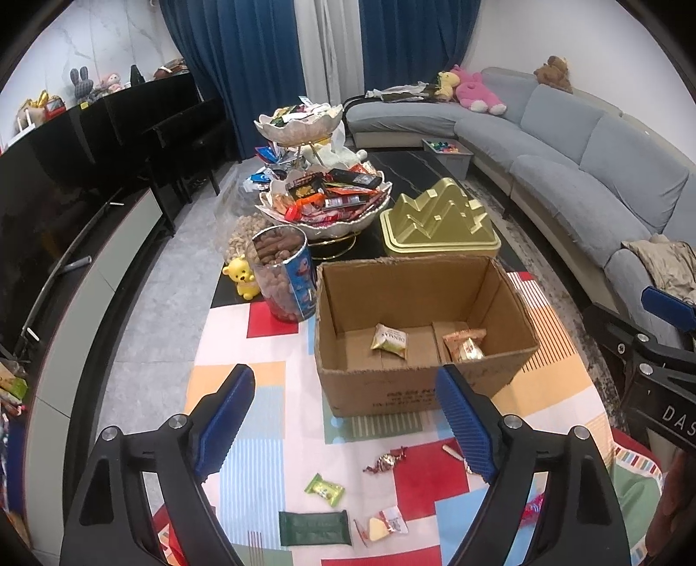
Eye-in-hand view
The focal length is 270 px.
When the gold mountain-shaped tin near column 439, row 224 and the two-tier snack stand near column 323, row 192 are compared by camera distance, the farther is the two-tier snack stand.
The point at column 402, row 74 sits 185cm from the camera.
Between the orange-gold packet near column 465, row 345 and the point at column 351, row 479, the greater distance from the camera belongs to the orange-gold packet near column 465, row 345.
Between the point at column 336, row 85 and the open cardboard box near column 417, row 382, the one closer to the camera is the open cardboard box near column 417, row 382.
Between the pale yellow-green packet near column 389, row 341 and the foil candy near column 385, row 461, the one that comes first in depth is the foil candy.
The camera's distance to the green candy near column 323, row 490 comes out to 27cm.
